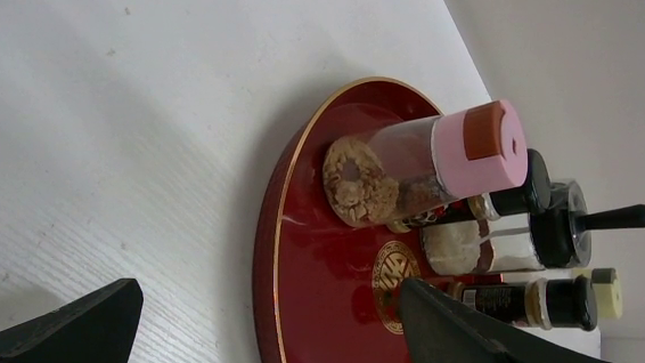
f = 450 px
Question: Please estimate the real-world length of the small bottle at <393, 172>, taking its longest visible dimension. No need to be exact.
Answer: About 11 centimeters.

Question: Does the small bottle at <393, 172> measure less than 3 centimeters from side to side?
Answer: No

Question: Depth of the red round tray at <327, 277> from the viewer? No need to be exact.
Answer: The red round tray at <327, 277> sits about 28 centimeters away.

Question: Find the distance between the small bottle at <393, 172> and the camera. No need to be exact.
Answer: Roughly 26 centimeters.

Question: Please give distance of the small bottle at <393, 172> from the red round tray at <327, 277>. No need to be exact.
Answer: 8 centimeters or so.

